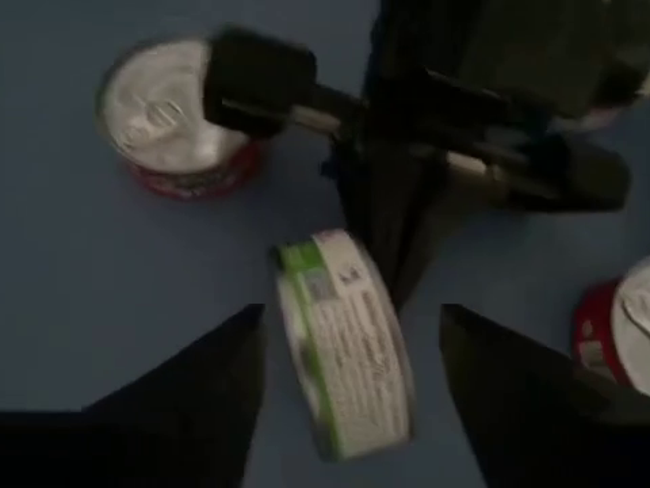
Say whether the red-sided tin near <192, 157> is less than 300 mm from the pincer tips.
Yes
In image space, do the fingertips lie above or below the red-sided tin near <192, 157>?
Below
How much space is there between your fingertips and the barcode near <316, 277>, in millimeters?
About 24 mm
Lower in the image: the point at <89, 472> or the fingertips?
The point at <89, 472>
